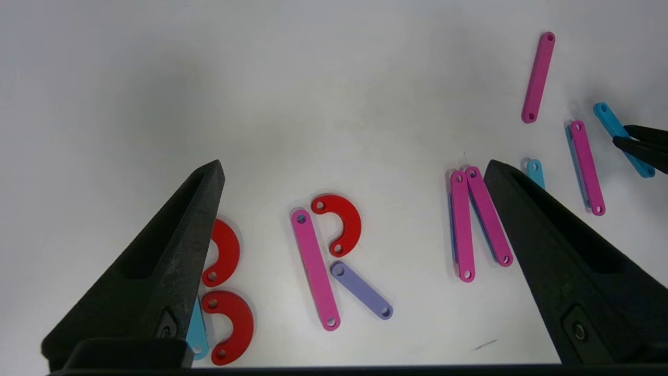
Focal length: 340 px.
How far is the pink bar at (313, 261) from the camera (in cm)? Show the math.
Physical size ~ 13.2 cm
Opposite edges: (298, 210), (333, 330)
Size in the image = sqrt((333 - 298)**2 + (330 - 210)**2) = 125 px
Depth = focal length * physical size / size in the image = 340 * 13.2 / 125 = 35.9 cm
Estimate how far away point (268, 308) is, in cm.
34.9
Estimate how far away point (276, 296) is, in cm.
35.2
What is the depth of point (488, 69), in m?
0.43
